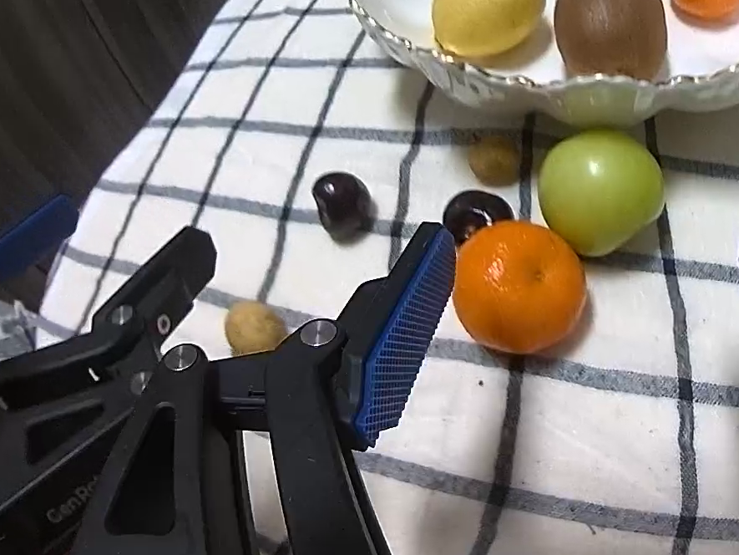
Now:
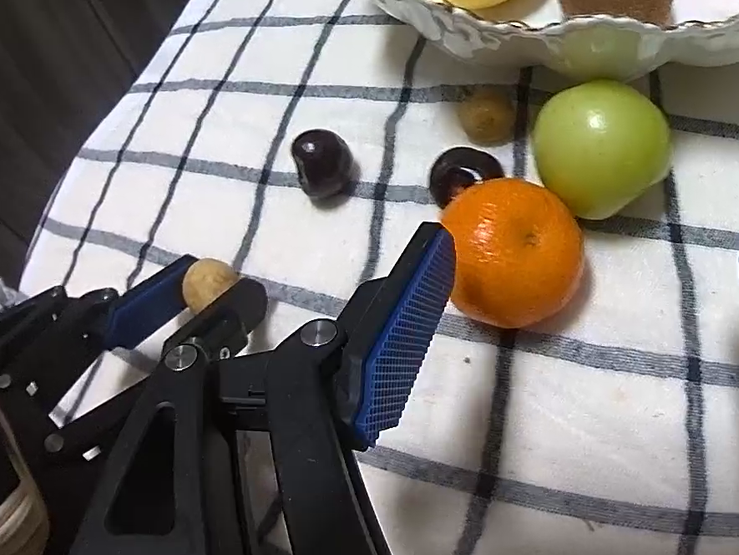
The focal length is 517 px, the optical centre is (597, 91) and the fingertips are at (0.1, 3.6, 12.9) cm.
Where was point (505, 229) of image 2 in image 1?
[515, 266]
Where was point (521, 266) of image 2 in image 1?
[530, 299]
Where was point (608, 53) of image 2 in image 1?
[605, 106]
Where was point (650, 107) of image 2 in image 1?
[645, 153]
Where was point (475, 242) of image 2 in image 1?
[489, 279]
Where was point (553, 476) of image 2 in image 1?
[559, 486]
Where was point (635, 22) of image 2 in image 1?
[630, 79]
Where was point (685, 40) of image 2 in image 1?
[677, 92]
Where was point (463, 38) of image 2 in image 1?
[472, 91]
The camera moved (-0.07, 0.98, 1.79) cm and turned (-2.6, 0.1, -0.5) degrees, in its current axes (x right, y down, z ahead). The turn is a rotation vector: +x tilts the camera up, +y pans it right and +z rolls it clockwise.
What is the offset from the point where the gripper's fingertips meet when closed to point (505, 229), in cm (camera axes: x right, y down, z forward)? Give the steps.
Match in image 1: (515, 266)
Lens distortion: too large to triangulate
Depth ≈ 14.4 cm
Right of the camera ≈ -2.6 cm
Down from the camera ≈ 4.0 cm
Offset = (right, down, depth) - fingertips = (-2.6, 4.0, 14.4) - (0.1, 3.6, 12.9) = (-2.7, 0.4, 1.5) cm
Is that point where the fingertips would close? maybe
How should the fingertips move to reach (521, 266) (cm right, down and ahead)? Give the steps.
Match in image 1: (530, 299)
Lens distortion: small
With the camera's turn undone = (530, 299) rotated by (2.6, -0.1, 0.5) degrees = (529, 272)
Disparity in x = 529 - 521 = 8 px, too small to triangulate
Depth ≈ 13.9 cm
Right of the camera ≈ -2.1 cm
Down from the camera ≈ 4.9 cm
Offset = (right, down, depth) - fingertips = (-2.1, 4.9, 13.9) - (0.1, 3.6, 12.9) = (-2.2, 1.3, 1.0) cm
Is that point where the fingertips would close? maybe
